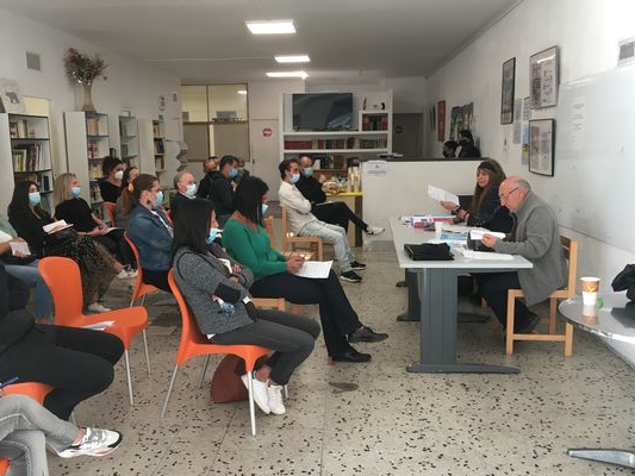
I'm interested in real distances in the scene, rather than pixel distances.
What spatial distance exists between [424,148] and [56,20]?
352 inches

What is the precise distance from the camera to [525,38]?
5.99m

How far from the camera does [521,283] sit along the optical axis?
381 centimetres

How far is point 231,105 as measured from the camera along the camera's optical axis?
14.6 metres

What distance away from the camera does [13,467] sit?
6.36 feet

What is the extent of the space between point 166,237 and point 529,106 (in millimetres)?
3807

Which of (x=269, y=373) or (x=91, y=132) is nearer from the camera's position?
(x=269, y=373)

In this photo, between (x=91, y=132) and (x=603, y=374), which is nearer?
(x=603, y=374)

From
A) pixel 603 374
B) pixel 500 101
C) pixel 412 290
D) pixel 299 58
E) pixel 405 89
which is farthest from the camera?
pixel 405 89

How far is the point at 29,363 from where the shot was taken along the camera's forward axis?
2.32m

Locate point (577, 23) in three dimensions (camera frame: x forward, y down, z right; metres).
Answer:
(4.61, -1.69, 2.04)

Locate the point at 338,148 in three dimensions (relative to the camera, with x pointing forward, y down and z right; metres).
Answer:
(11.82, -1.83, 0.43)

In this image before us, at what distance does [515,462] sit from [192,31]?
6.97 m

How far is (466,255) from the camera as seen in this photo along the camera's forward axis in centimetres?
361

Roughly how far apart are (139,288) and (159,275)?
0.56 feet

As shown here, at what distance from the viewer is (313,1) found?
20.4ft

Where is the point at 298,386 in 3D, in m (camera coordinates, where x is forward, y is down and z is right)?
(3.43, 0.88, -0.11)

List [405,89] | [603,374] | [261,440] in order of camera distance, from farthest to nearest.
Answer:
[405,89]
[603,374]
[261,440]

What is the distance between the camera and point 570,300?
8.46 ft

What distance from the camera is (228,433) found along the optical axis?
2886 millimetres

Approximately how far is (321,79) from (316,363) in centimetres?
1139

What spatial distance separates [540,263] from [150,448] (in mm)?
2609

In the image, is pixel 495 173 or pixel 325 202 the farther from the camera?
pixel 325 202
